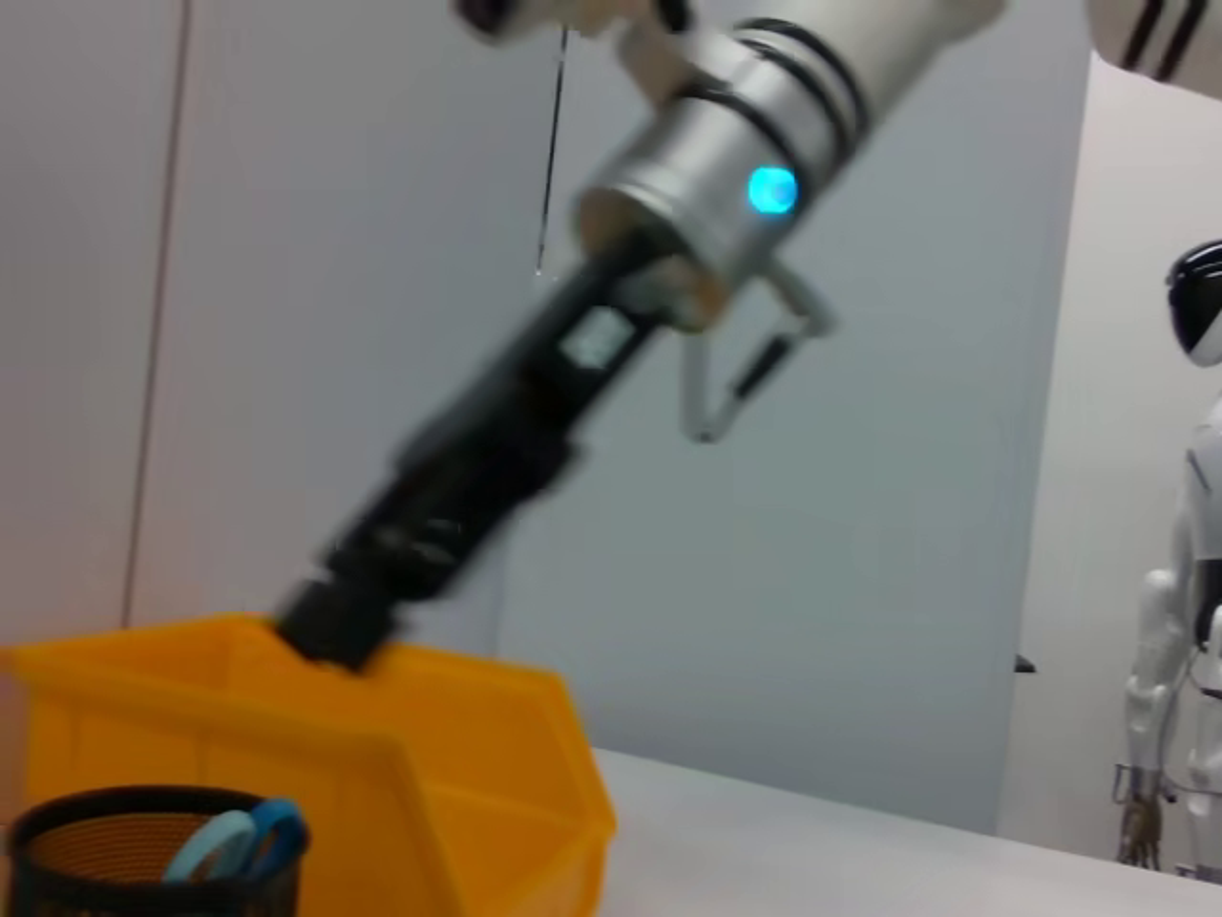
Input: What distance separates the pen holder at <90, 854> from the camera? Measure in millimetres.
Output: ~361 millimetres
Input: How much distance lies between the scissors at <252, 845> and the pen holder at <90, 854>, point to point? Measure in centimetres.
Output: ~7 centimetres
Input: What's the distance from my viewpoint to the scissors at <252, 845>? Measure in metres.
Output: ~0.33 metres
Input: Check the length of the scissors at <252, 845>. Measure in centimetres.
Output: ~4 centimetres
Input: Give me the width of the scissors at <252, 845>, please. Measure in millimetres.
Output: ~19 millimetres
